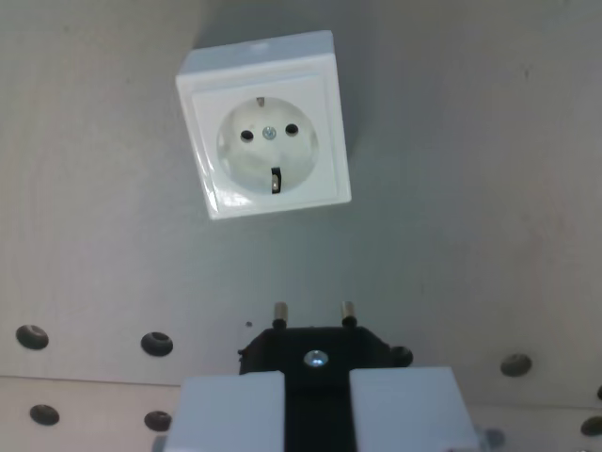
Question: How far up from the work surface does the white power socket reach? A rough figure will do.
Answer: 5 cm

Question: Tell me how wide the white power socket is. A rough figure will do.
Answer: 6 cm

